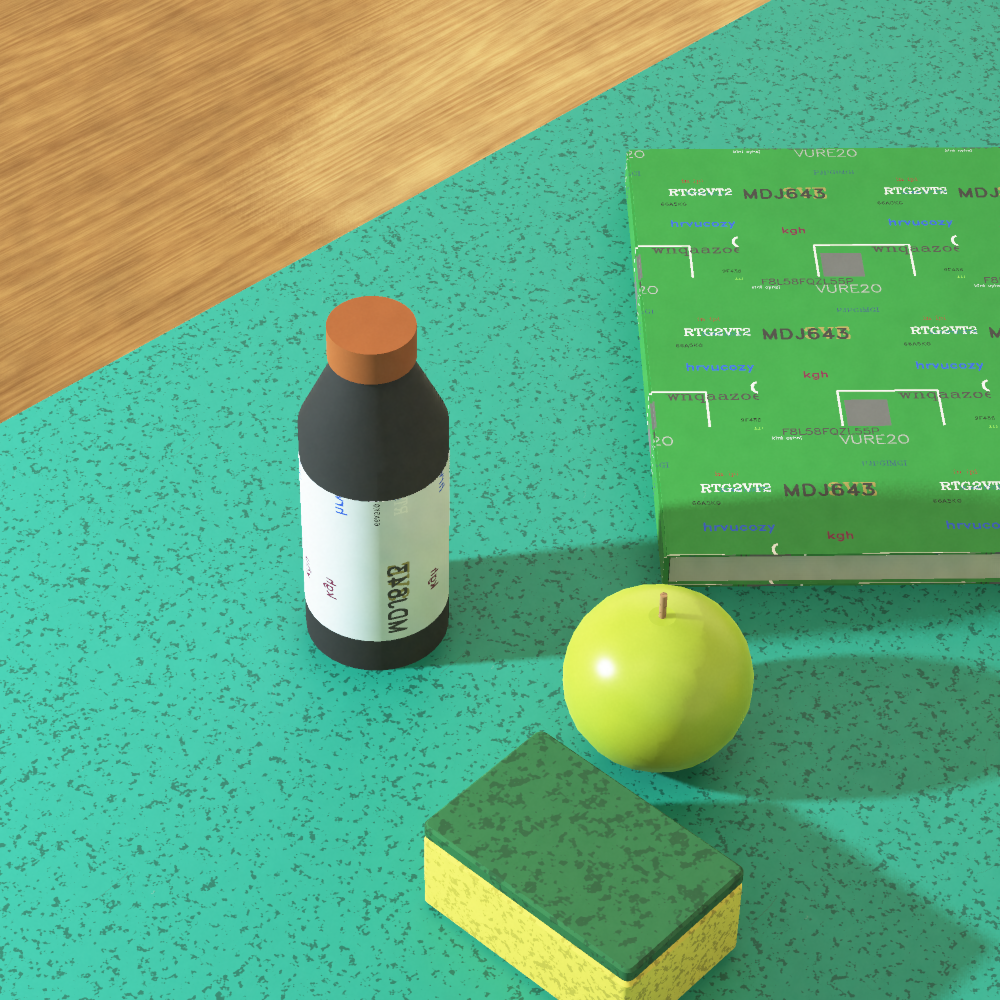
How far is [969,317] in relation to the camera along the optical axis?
3.953 ft

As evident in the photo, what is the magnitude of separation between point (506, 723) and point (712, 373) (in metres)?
0.19

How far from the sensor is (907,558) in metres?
1.11

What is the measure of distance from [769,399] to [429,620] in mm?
175

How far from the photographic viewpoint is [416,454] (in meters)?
1.02

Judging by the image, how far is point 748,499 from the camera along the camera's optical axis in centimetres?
112.7

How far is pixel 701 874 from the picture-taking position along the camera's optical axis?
0.97m

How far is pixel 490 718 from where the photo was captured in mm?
1069

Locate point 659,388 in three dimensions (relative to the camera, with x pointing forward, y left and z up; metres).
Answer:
(1.172, -0.061, 0.043)

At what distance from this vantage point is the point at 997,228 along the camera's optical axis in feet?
4.09

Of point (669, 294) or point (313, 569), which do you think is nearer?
point (313, 569)

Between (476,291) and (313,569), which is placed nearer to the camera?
(313,569)

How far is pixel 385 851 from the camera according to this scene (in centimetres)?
102.4

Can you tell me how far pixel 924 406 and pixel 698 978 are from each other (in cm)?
28.1

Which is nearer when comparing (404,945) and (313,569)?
(404,945)

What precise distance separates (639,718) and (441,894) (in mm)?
88

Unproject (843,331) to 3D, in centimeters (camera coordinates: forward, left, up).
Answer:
(119.8, -13.4, 6.6)
